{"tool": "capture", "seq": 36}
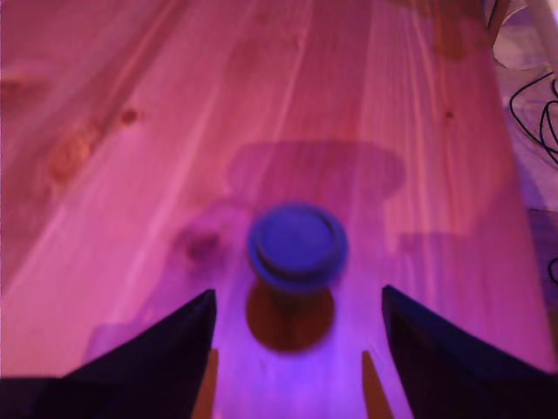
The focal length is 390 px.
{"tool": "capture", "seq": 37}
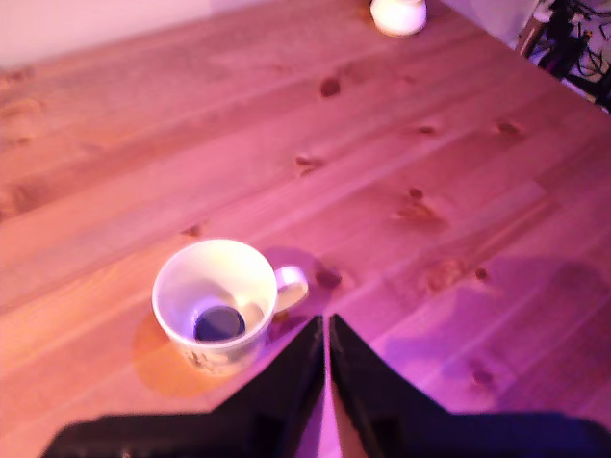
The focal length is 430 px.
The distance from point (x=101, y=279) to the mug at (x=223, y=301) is 0.11 m.
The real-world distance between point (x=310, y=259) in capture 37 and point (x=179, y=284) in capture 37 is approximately 0.13 m.
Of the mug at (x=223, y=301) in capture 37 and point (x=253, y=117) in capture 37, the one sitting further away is point (x=253, y=117) in capture 37.
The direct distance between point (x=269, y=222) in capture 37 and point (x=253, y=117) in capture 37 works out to 0.16 m.
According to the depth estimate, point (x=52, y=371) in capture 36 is 0.15 m from the camera.
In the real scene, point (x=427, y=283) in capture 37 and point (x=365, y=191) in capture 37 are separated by 0.12 m, point to point.
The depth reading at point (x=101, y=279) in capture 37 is 0.38 m.
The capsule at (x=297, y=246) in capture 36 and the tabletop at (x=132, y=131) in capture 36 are 0.14 m apart.
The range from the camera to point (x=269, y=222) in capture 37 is 0.43 m.
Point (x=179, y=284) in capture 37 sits 0.33 m from the camera.
